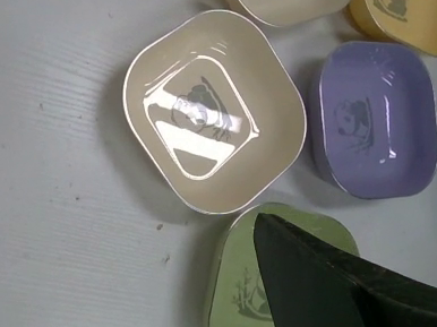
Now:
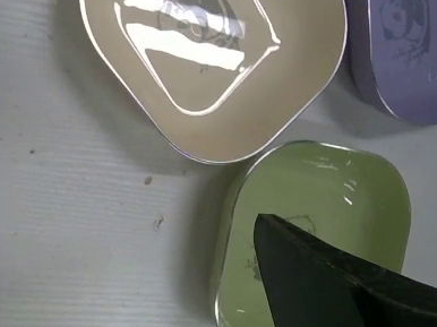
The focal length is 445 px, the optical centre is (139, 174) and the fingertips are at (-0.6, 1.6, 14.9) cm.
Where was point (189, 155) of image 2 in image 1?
[193, 206]
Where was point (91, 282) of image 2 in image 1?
[110, 303]
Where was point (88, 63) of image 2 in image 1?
[123, 138]
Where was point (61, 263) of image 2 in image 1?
[89, 285]
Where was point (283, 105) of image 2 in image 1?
[261, 176]
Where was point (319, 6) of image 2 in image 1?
[286, 108]
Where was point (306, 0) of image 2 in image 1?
[277, 103]
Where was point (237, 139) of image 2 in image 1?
[227, 197]
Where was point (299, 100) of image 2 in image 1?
[273, 172]
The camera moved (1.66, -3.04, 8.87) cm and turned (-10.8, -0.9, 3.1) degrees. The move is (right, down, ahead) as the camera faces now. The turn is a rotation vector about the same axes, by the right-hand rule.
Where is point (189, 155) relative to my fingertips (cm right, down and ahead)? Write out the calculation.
Same point in image 1: (193, 206)
Lens distortion: small
Without the rotation = (193, 206) rotated by (10.8, 0.9, -3.1) degrees = (200, 119)
Shift in y = 119 - 155 = -36 px
Pixels from centre = 119 - 174 = -55 px
Depth = (focal length * move down - pixels from centre * move ahead) / shift = (445 * (-3.04) - (-55) * 8.87) / (-36) = (-1352.8 - (-487.85)) / (-36) = -864.95 / (-36) = 24.0 cm
Right of the camera = (x - centre x) * depth / focal length = (189 - 139) * 24.0 / 445 = 2.7 cm
Down from the camera = (y - centre y) * depth / focal length = (155 - 174) * 24.0 / 445 = -1.0 cm
From the fingertips = (right, down, depth) - fingertips = (2.7, -1.0, 24.0) - (-0.6, 1.6, 14.9) = (3.3, -2.6, 9.1) cm
Would the fingertips close on that exact spot? no
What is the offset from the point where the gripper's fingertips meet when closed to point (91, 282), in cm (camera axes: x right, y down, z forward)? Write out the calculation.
Same point in image 1: (110, 303)
Lens distortion: small
Without the rotation = (110, 303) rotated by (10.8, 0.9, -3.1) degrees = (122, 217)
Shift in y = 217 - 282 = -65 px
Pixels from centre = 217 - 174 = 43 px
Depth = (focal length * move down - pixels from centre * move ahead) / shift = (445 * (-3.04) - 43 * 8.87) / (-65) = (-1352.8 - 381.41) / (-65) = -1734.21 / (-65) = 26.7 cm
Right of the camera = (x - centre x) * depth / focal length = (91 - 139) * 26.7 / 445 = -2.9 cm
Down from the camera = (y - centre y) * depth / focal length = (282 - 174) * 26.7 / 445 = 6.5 cm
From the fingertips = (right, down, depth) - fingertips = (-2.9, 6.5, 26.7) - (-0.6, 1.6, 14.9) = (-2.3, 4.9, 11.8) cm
Would the fingertips close on that exact spot? no
